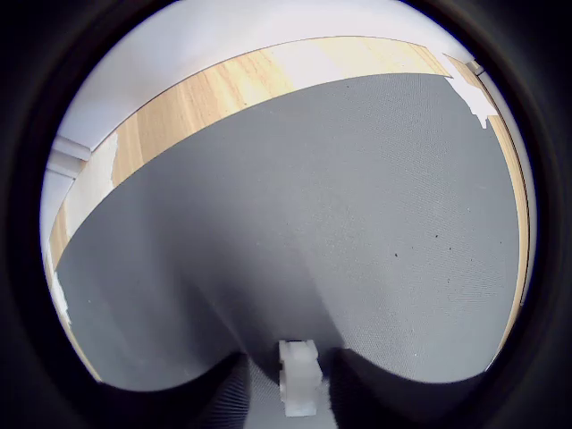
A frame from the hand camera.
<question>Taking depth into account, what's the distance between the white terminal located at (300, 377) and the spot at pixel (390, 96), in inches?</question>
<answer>4.3 inches</answer>
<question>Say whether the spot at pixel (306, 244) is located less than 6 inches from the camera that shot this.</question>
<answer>yep</answer>
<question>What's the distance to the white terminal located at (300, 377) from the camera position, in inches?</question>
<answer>2.2 inches</answer>
